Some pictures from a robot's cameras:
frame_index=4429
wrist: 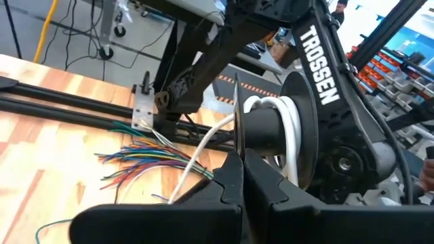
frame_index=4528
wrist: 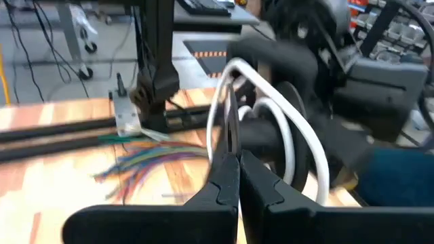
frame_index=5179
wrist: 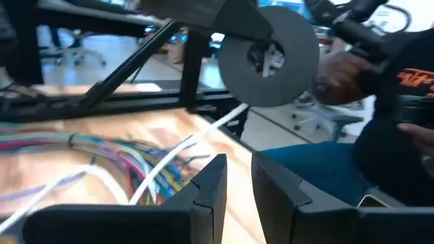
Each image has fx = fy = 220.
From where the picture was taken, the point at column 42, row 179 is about 25.5 cm away.
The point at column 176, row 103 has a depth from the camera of 52.7 cm.
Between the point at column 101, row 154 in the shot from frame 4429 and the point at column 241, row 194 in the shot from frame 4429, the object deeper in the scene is the point at column 101, row 154 in the shot from frame 4429.
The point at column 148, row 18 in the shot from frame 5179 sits 75.6 cm from the camera.
